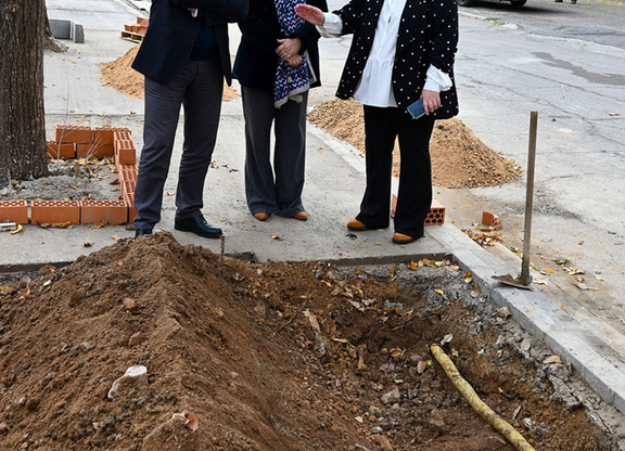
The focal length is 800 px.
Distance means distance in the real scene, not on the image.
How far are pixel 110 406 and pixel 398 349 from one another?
1813 mm

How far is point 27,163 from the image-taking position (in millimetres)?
5325

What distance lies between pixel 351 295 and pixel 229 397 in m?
1.71

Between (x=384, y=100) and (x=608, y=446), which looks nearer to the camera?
(x=608, y=446)

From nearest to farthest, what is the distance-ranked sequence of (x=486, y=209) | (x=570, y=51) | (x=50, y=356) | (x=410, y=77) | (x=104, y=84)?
(x=50, y=356) → (x=410, y=77) → (x=486, y=209) → (x=104, y=84) → (x=570, y=51)

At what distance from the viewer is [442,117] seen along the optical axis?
4.76 metres

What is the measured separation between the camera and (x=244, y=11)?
4.56 m

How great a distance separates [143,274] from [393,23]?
2215 mm

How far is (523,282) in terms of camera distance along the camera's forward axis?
4359 millimetres

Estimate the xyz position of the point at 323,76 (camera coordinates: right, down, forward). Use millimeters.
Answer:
(164, -2134, 11430)

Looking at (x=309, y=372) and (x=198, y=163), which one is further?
(x=198, y=163)

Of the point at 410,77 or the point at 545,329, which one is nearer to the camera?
the point at 545,329

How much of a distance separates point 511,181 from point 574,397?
3839 millimetres

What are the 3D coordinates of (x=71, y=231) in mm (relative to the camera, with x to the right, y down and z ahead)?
(-1411, 33, 4731)

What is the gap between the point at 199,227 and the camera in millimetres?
4800

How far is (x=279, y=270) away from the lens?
14.5ft

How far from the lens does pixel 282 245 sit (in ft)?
15.7

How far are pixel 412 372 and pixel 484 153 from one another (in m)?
3.79

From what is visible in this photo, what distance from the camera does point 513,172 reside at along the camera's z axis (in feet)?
23.9

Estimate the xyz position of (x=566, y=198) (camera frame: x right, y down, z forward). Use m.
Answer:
(2.09, -0.22, 6.58)

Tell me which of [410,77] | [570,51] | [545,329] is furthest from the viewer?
[570,51]

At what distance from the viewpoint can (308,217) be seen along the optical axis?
5.30 metres

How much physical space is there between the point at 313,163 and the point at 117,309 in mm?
3575
